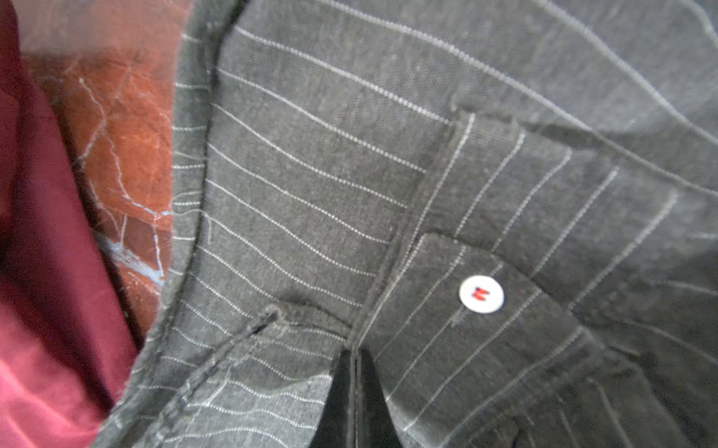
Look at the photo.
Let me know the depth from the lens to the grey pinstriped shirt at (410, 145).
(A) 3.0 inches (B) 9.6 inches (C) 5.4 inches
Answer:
(A)
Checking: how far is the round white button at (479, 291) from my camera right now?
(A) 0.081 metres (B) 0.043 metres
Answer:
(A)
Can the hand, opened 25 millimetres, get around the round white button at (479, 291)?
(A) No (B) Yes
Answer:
(B)
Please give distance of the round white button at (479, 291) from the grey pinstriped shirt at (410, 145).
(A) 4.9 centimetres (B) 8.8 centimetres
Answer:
(A)
